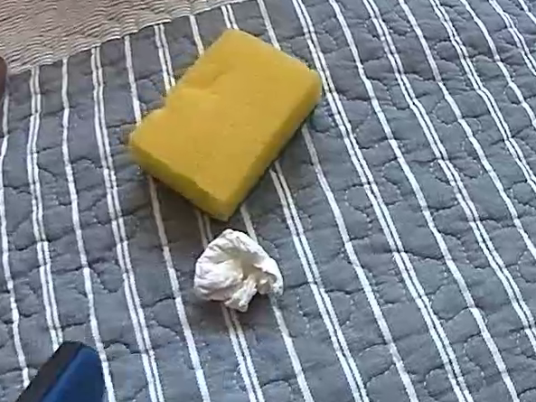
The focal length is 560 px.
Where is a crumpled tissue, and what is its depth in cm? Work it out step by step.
Pixel: (237, 268)
Edge pixels: (209, 300), (264, 249)
Size in the image = √((264 − 209)² + (300 − 249)²) = 75 px
True size ≈ 3.2 cm
Distance from the camera = focal length × true size ÷ size in the image = 560 × 3.2 ÷ 75 = 23.9 cm
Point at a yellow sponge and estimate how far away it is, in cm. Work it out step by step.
Pixel: (223, 121)
Edge pixels: (170, 188), (280, 49)
Size in the image = √((280 − 170)² + (188 − 49)²) = 177 px
True size ≈ 8.3 cm
Distance from the camera = focal length × true size ÷ size in the image = 560 × 8.3 ÷ 177 = 26.3 cm
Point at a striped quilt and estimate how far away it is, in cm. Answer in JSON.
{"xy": [494, 210], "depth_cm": 25.9}
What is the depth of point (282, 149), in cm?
25.6
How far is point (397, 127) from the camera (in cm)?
28.0
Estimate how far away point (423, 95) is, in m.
0.292
